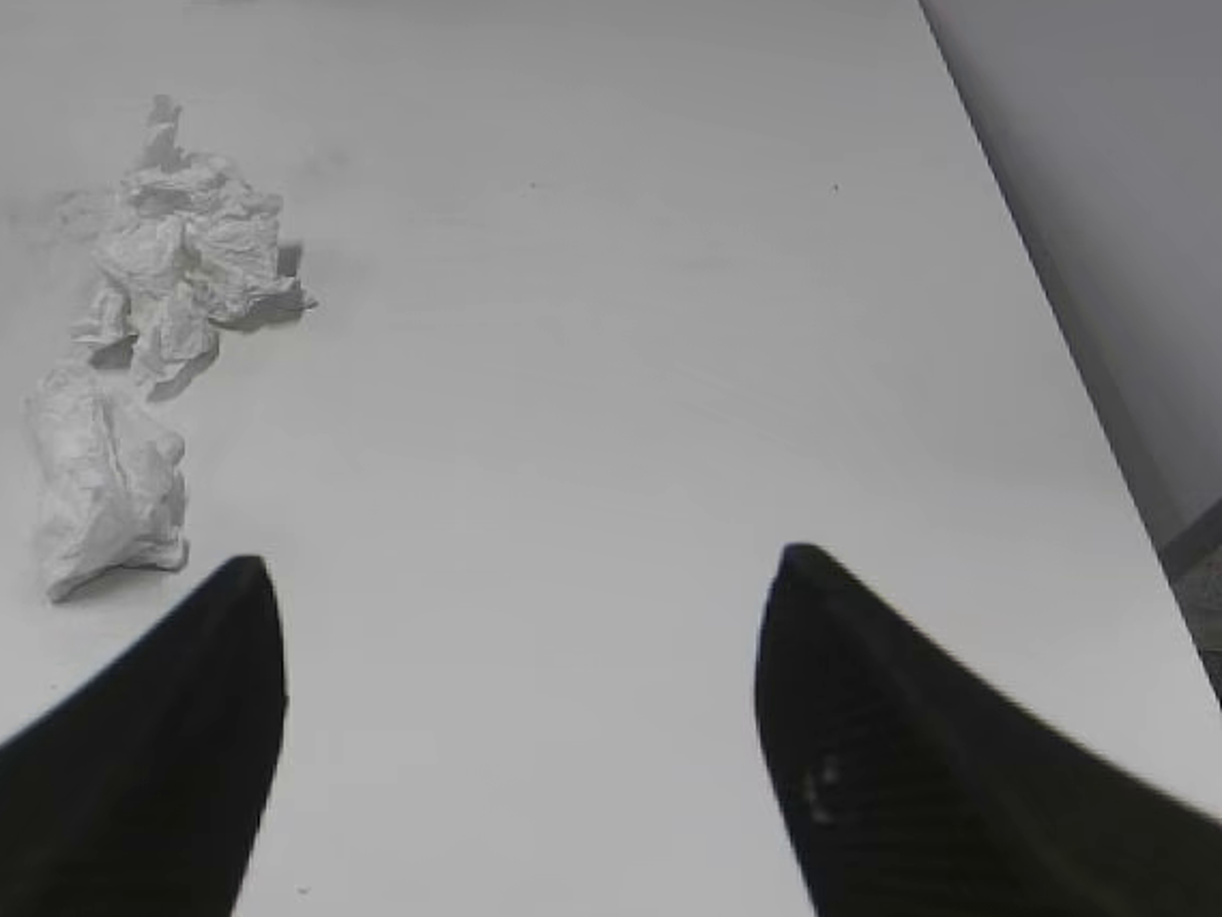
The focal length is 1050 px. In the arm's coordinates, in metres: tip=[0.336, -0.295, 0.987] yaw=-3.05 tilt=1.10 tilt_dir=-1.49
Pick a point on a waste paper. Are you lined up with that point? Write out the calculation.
Waste paper: pixel (138, 351)
Where the gripper would land if lowered straight down: below the picture
Gap right in the picture ≈ -0.140 m
Gap up in the picture ≈ 0.223 m
Picture right, in the arm's axes = (cos(yaw), sin(yaw)) = (cos(-3.05), sin(-3.05)) = (-0.996, -0.091)
Picture up, in the arm's axes = (-sin(yaw), cos(yaw)) = (0.091, -0.996)
Move = gap right * picture right + gap up * picture up = -0.140 * (-0.996, -0.091) + 0.223 * (0.091, -0.996) = (0.160, -0.209) m
Goal = tip + move = (0.336, -0.295) + (0.160, -0.209) = (0.496, -0.504) m
Distance to move = sqrt(0.160^2 + (-0.209)^2) = 0.263 m
Lined up (within 0.02 m)? 0.263 >= 0.02, so no
